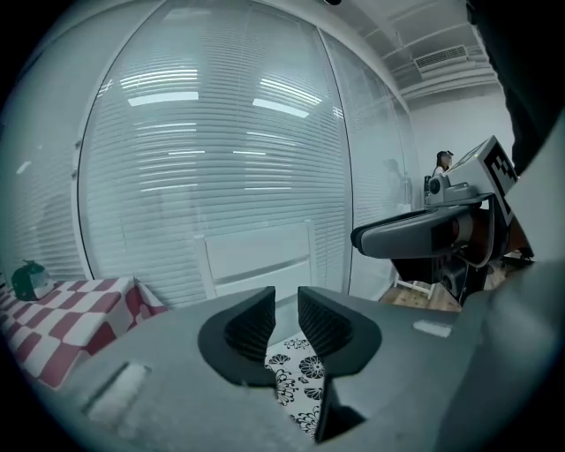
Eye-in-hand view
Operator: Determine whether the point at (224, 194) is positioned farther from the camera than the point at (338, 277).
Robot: No
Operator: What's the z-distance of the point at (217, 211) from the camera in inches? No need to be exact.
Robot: 15 inches
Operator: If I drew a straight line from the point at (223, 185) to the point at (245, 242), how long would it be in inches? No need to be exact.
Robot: 7 inches
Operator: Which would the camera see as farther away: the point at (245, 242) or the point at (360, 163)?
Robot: The point at (360, 163)
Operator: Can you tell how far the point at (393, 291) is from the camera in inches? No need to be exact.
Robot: 41 inches
